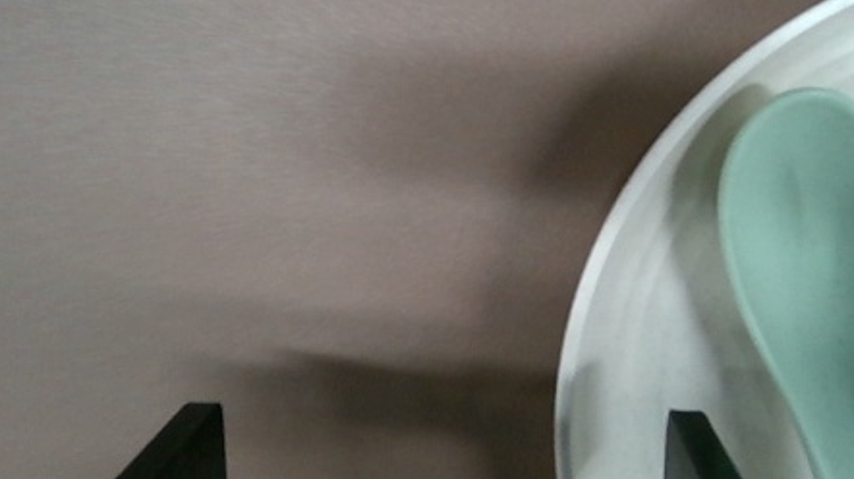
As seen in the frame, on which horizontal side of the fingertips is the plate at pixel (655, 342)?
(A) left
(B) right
B
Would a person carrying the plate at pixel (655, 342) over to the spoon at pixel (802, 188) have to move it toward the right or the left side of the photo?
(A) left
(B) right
B
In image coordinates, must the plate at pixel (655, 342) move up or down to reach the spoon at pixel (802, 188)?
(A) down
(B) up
B
